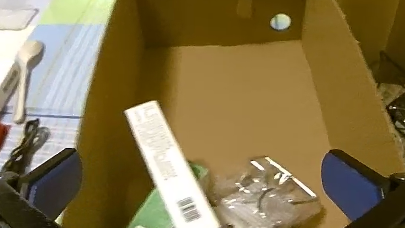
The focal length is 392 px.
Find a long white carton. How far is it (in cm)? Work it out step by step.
Pixel: (172, 174)
Opposite edges: (152, 179), (188, 163)
Size in pixels = sqrt((188 - 152)**2 + (179 - 163)**2) = 39 px
True size ~ 2.8 cm
Depth = focal length * true size / size in pixels = 392 * 2.8 / 39 = 28.1 cm
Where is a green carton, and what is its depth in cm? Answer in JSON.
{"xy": [151, 221], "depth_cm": 27.7}
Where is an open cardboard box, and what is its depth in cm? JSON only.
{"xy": [350, 58], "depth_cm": 32.0}
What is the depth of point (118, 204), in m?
0.32
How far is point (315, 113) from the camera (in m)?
0.42
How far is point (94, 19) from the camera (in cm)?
57.5
